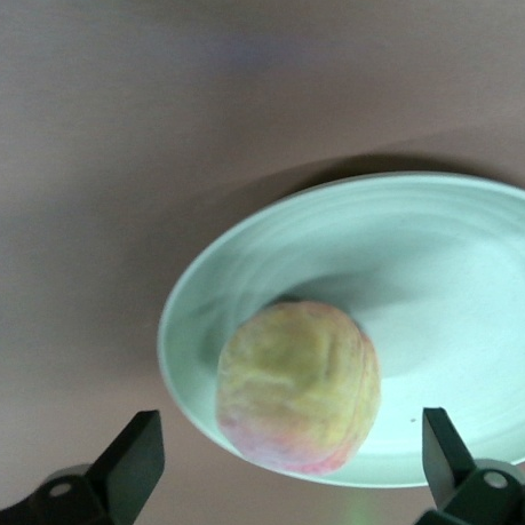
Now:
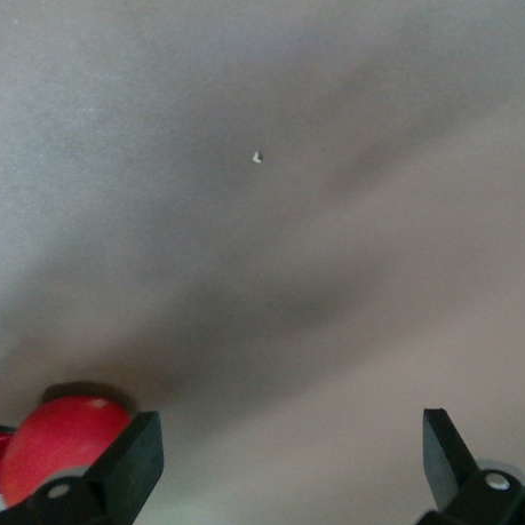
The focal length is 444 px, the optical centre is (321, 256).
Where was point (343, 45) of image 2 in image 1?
out of view
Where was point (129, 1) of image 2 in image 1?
out of view
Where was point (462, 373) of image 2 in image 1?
[60, 445]
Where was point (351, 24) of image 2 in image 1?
out of view
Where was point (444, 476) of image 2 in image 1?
on the gripper
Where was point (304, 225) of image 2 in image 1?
out of view
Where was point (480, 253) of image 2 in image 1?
[46, 359]
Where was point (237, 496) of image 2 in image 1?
out of view
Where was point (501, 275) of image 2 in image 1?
[72, 381]
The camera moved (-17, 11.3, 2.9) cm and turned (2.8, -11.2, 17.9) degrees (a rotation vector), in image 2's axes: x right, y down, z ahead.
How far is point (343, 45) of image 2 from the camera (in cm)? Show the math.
In image 1: out of view, so can't triangulate
Depth by eye ≈ 18.5 cm
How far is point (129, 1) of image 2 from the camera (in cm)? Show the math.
In image 1: out of view, so can't triangulate
Depth by eye ≈ 17.5 cm
